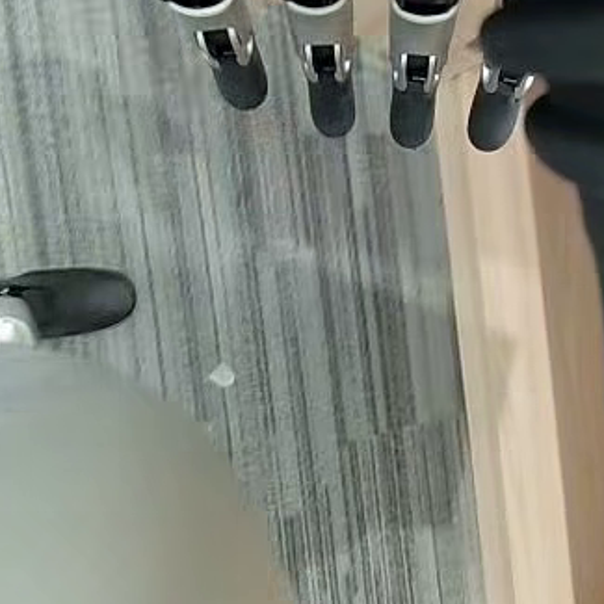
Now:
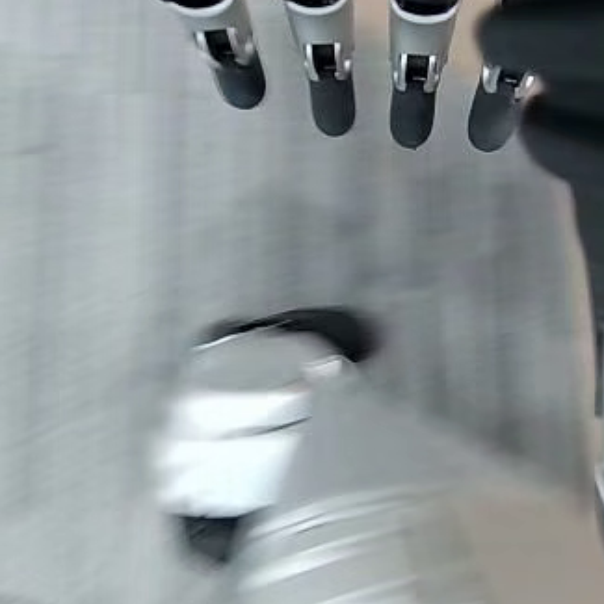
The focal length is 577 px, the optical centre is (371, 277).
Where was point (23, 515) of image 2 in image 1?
out of view
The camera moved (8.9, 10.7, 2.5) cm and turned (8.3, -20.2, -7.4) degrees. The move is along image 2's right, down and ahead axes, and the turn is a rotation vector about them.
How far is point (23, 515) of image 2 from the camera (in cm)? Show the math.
Same point in image 1: out of view, so can't triangulate
Estimated depth ~ 54.5 cm
